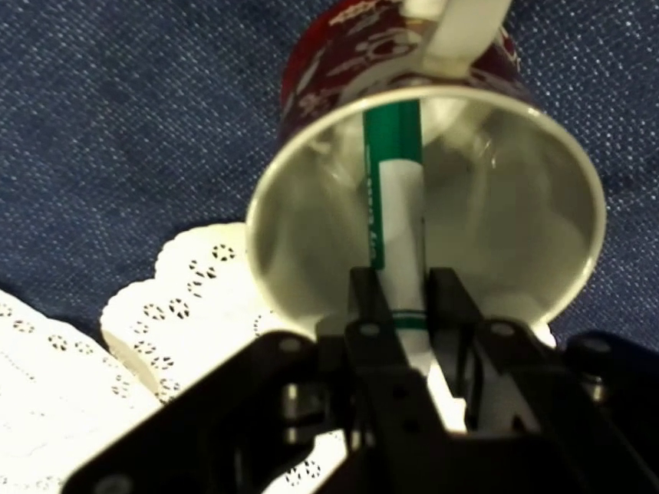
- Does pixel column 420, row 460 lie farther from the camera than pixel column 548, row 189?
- no
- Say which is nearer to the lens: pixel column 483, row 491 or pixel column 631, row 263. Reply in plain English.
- It's pixel column 483, row 491.
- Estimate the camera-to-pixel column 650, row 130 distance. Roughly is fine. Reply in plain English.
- I'd estimate 9 inches.
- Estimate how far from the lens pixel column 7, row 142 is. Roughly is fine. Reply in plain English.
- It's roughly 9 inches from the lens.
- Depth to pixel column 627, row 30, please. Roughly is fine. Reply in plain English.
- The depth is 8 inches.
